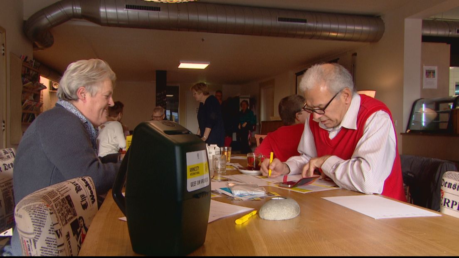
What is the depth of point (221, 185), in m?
1.654
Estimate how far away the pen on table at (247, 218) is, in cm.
101.4
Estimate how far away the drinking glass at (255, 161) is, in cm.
225.4
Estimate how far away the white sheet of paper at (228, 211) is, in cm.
115.4
